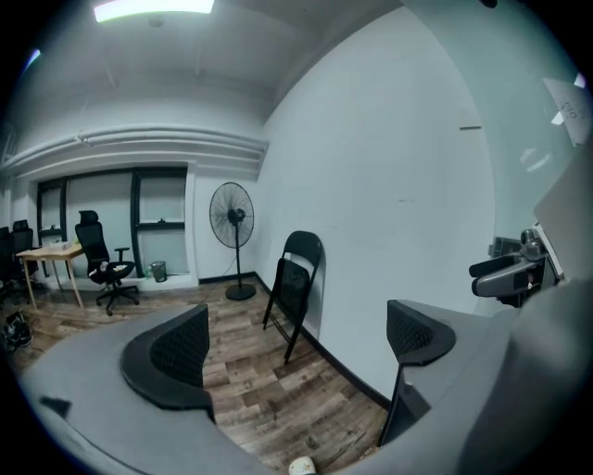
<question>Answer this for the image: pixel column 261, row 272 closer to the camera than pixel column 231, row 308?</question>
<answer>nope</answer>
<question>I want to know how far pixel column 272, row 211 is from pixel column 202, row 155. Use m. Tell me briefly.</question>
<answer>1.36 metres or so.</answer>
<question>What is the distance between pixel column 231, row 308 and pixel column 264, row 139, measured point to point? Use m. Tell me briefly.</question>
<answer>Somewhere around 2.12 metres.</answer>
